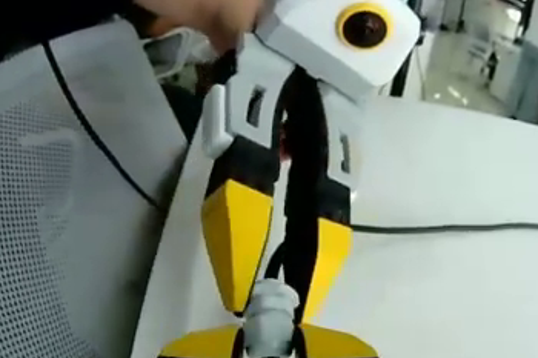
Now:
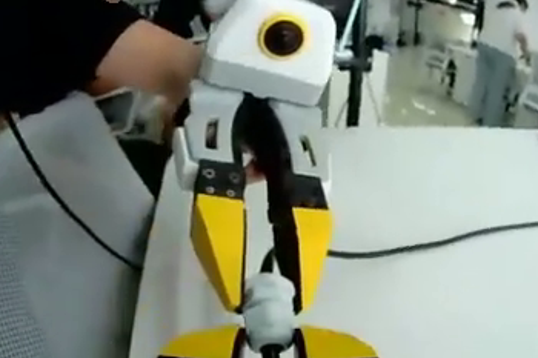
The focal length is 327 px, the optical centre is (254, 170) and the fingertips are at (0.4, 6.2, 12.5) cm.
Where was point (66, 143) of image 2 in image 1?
[101, 69]
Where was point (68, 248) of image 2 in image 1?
[91, 178]
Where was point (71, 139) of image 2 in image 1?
[107, 66]
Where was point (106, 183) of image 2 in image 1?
[140, 116]
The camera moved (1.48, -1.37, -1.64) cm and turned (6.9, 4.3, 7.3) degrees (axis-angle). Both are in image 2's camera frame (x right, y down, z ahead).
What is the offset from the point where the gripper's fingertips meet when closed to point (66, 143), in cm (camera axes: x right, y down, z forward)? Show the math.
Match in image 1: (101, 69)
Lens distortion: too large to triangulate
Depth: about 27.9 cm
Right of the camera: about -18.2 cm
Down from the camera: about -2.6 cm
Offset = (right, down, depth) - fingertips = (-18.2, -2.6, 27.9) - (0.4, 6.2, 12.5) = (-18.6, -8.8, 15.4) cm
Between the fingers? no
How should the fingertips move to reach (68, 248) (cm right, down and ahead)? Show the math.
Match in image 1: (91, 178)
Lens distortion: too large to triangulate
Depth: about 23.1 cm
Right of the camera: about -15.2 cm
Down from the camera: about 6.4 cm
Offset = (right, down, depth) - fingertips = (-15.2, 6.4, 23.1) - (0.4, 6.2, 12.5) = (-15.6, 0.2, 10.6) cm
Between the fingers? no
